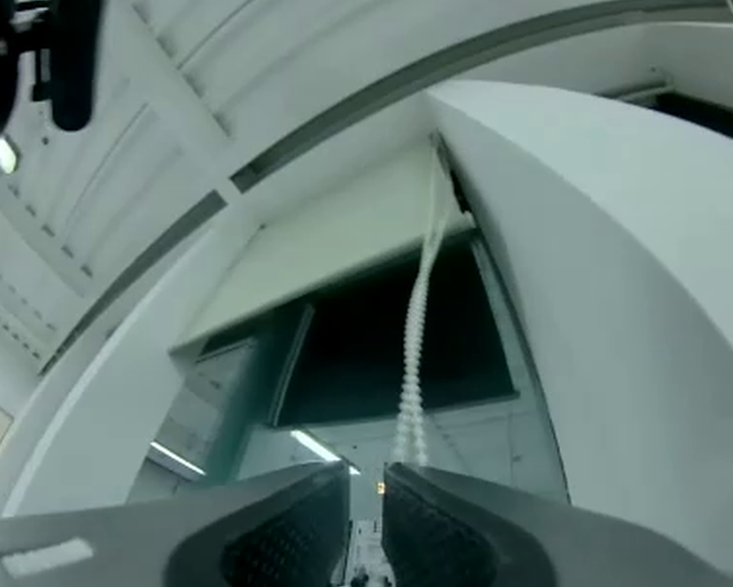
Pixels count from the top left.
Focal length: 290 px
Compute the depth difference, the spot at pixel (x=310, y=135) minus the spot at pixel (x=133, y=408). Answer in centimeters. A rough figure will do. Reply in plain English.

The camera's distance to the spot at pixel (x=310, y=135) is greater than its distance to the spot at pixel (x=133, y=408) by 58 centimeters.

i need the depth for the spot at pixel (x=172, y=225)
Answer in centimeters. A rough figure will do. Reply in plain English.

The range from the camera to the spot at pixel (x=172, y=225) is 129 centimeters.

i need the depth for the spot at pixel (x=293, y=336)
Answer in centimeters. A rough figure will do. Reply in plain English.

The range from the camera to the spot at pixel (x=293, y=336) is 111 centimeters.

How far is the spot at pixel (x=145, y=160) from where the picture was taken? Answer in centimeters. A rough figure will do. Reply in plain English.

The scene depth at the spot at pixel (x=145, y=160) is 122 centimeters.

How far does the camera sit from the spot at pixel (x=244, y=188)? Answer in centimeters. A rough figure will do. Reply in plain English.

From the lens, the spot at pixel (x=244, y=188) is about 115 centimeters away.

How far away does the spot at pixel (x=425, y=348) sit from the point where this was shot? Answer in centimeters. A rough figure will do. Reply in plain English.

The depth of the spot at pixel (x=425, y=348) is 78 centimeters.

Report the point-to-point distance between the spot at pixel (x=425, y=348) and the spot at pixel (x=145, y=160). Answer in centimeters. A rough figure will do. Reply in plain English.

In the real scene, the spot at pixel (x=425, y=348) and the spot at pixel (x=145, y=160) are separated by 156 centimeters, point to point.

